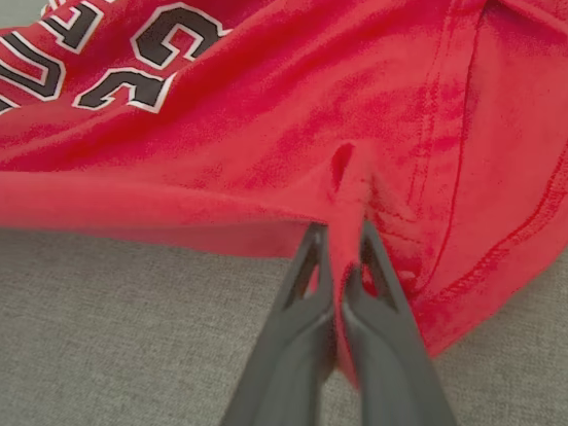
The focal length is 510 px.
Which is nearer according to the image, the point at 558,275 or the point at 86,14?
the point at 558,275

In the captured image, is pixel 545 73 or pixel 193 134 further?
pixel 193 134

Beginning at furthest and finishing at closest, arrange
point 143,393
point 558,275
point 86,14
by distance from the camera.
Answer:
point 86,14, point 143,393, point 558,275

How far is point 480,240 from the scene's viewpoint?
155mm

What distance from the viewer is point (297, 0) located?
220 millimetres

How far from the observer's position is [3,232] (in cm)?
23.4

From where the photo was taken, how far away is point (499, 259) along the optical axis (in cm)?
15.0

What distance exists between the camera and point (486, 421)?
13.9cm

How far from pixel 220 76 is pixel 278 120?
0.117 feet

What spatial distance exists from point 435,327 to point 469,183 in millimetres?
53

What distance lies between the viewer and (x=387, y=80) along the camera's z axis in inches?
7.93

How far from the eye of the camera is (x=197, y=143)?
218 mm

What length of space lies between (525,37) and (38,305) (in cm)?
22.5

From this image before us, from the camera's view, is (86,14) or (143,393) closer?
(143,393)

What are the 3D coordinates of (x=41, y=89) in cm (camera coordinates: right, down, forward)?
(-11.9, -6.1, 26.2)

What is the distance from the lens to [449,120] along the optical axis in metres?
0.181

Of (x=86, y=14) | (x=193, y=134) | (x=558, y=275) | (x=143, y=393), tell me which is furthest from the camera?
(x=86, y=14)

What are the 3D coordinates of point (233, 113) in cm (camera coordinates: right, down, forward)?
(-2.2, -4.3, 22.1)

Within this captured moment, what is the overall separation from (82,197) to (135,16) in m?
0.118

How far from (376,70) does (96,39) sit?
0.458ft

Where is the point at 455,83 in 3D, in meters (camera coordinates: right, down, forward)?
(0.067, -0.051, 0.190)

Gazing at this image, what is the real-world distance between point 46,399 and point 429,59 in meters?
0.190

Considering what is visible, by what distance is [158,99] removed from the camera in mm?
225
